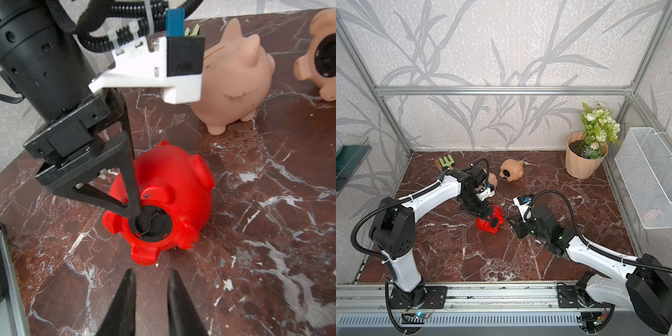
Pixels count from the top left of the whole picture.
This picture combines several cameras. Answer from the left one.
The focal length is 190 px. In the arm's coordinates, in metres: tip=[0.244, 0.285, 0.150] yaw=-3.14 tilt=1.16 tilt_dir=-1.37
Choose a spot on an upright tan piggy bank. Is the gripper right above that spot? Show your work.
Upright tan piggy bank: at (236, 78)
Where the gripper would land: (204, 302)
Error right in the image ~ 0.088 m
Error up in the image ~ 0.210 m
Image right, in the arm's axes = (cos(yaw), sin(yaw)) = (cos(-3.14), sin(-3.14)) = (-1.000, -0.002)
Image up, in the arm's axes = (-sin(yaw), cos(yaw)) = (0.002, -1.000)
Move = error right * image right + error up * image up = 0.088 * (-1.000, -0.002) + 0.210 * (0.002, -1.000) = (-0.088, -0.210) m
Target = tip + move = (0.244, 0.285) + (-0.088, -0.210) = (0.156, 0.075) m
Distance to move = sqrt((-0.088)**2 + (-0.210)**2) = 0.228 m
Lined up (within 0.02 m)? 0.228 >= 0.02, so no
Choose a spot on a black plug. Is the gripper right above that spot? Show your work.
Black plug: at (153, 225)
Where the gripper would land: (204, 302)
Error right in the image ~ -0.030 m
Error up in the image ~ 0.057 m
Image right, in the arm's axes = (cos(yaw), sin(yaw)) = (cos(-3.14), sin(-3.14)) = (-1.000, -0.002)
Image up, in the arm's axes = (-sin(yaw), cos(yaw)) = (0.002, -1.000)
Move = error right * image right + error up * image up = -0.030 * (-1.000, -0.002) + 0.057 * (0.002, -1.000) = (0.030, -0.057) m
Target = tip + move = (0.244, 0.285) + (0.030, -0.057) = (0.274, 0.228) m
Distance to move = sqrt(0.030**2 + (-0.057)**2) = 0.064 m
Lined up (within 0.02 m)? 0.064 >= 0.02, so no
